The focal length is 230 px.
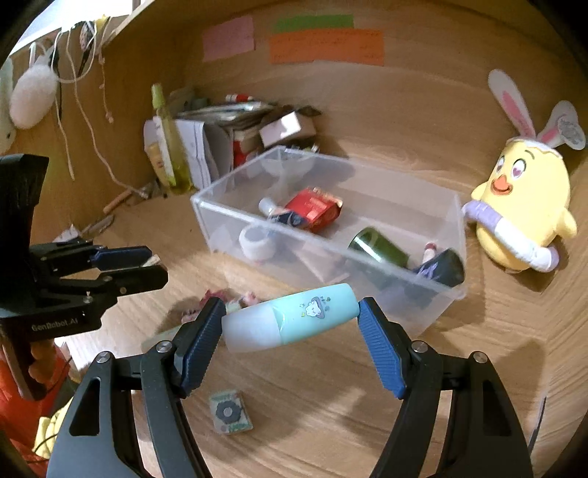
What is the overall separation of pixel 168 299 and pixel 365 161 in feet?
1.221

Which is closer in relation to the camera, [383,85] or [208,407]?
[208,407]

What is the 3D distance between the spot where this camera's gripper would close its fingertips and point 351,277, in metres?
0.062

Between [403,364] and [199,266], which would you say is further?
[199,266]

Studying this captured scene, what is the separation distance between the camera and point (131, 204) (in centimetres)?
39.0

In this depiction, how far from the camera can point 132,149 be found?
38.8 centimetres

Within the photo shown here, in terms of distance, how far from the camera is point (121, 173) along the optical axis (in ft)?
1.265

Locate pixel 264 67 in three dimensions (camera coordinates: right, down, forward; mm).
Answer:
(-48, -336, 335)

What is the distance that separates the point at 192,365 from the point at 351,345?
0.473ft

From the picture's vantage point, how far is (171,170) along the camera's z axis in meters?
0.365

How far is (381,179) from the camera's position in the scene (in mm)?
259

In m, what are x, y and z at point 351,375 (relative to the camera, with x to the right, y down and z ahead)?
(0.049, 0.105, 0.155)

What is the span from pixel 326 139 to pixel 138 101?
427 millimetres

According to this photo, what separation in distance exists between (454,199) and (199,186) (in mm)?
407

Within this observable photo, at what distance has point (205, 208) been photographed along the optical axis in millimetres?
219

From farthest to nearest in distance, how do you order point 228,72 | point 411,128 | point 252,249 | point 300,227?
point 228,72
point 411,128
point 300,227
point 252,249

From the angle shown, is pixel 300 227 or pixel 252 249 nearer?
pixel 252 249

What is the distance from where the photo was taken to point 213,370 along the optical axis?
16.3 cm

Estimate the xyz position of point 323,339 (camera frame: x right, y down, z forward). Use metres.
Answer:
(0.029, 0.082, 0.182)

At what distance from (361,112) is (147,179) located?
48.6 centimetres

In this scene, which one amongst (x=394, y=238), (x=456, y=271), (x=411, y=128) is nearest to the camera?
(x=456, y=271)

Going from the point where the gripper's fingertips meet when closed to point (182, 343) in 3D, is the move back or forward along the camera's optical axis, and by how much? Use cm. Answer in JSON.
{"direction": "back", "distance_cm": 5.4}

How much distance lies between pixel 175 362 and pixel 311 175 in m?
0.292

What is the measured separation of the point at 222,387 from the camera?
0.151 m

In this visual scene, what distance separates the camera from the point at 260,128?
1.167 feet

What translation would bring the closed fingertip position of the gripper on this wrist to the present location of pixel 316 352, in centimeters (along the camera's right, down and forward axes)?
(2.1, 5.4, 4.4)

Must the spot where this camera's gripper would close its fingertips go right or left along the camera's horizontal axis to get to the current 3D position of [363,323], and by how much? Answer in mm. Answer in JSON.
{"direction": "right", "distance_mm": 37}
